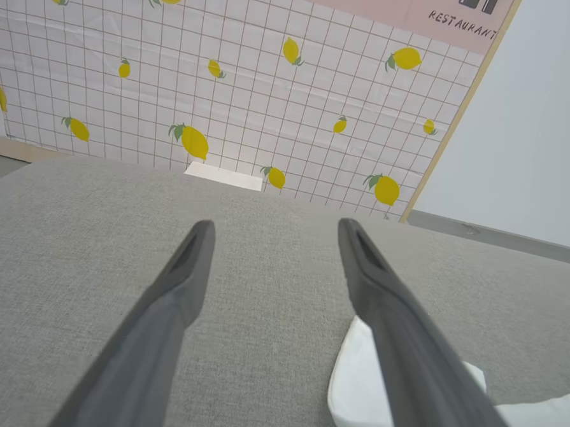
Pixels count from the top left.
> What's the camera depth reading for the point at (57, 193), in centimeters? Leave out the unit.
30.5
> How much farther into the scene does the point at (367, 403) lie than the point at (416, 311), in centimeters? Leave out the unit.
12.8
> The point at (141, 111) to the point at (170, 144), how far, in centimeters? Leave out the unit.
11.4
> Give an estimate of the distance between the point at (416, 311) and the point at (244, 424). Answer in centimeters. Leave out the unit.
14.9
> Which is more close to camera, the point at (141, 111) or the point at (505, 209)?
point at (141, 111)
